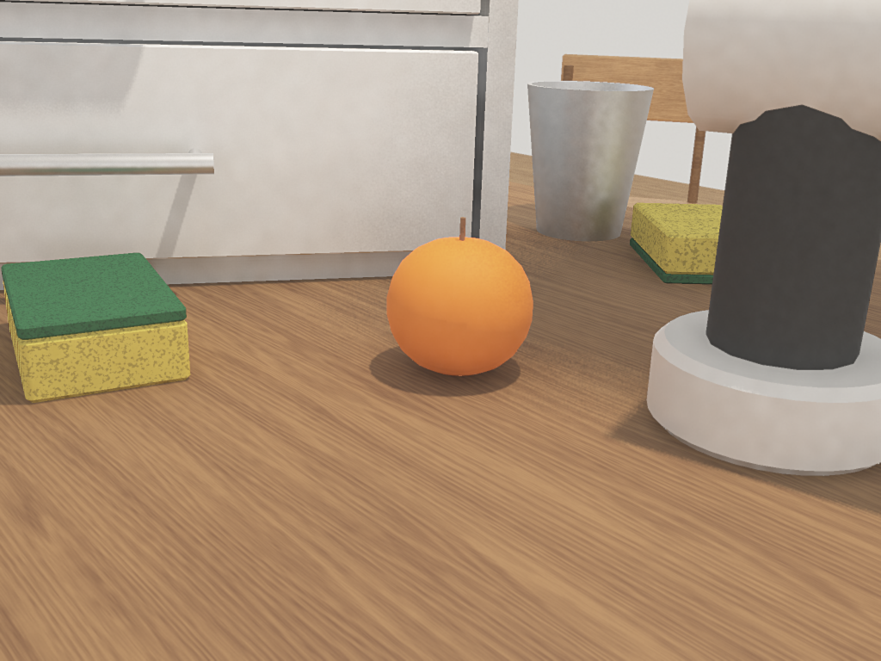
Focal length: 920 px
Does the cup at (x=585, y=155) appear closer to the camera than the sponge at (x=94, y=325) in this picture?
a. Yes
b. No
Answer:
b
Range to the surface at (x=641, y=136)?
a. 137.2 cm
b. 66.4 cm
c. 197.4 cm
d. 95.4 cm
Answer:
b
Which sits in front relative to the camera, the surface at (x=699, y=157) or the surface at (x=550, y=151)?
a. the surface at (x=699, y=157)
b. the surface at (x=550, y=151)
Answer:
b
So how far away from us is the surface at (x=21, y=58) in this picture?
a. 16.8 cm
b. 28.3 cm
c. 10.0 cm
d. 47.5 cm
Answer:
d
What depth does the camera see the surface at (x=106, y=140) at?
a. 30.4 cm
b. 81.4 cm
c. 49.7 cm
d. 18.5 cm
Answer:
c
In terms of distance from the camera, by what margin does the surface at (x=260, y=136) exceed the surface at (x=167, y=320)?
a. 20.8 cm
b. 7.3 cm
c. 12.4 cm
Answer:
c
